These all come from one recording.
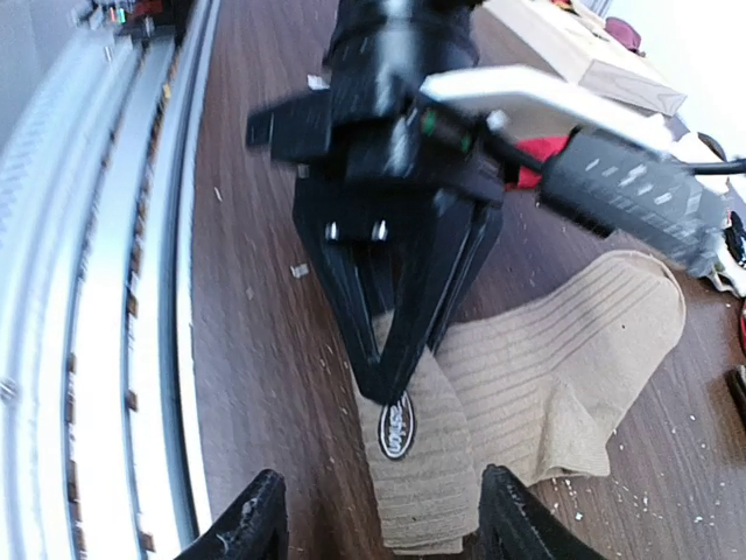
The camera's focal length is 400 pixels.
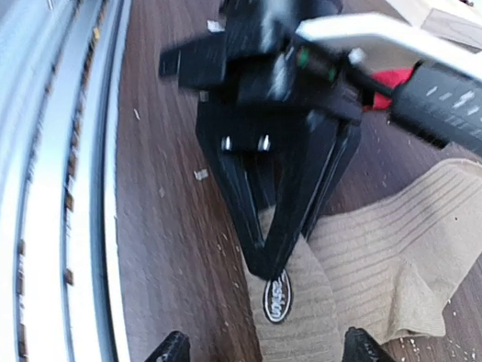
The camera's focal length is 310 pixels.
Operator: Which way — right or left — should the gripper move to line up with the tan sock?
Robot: Right
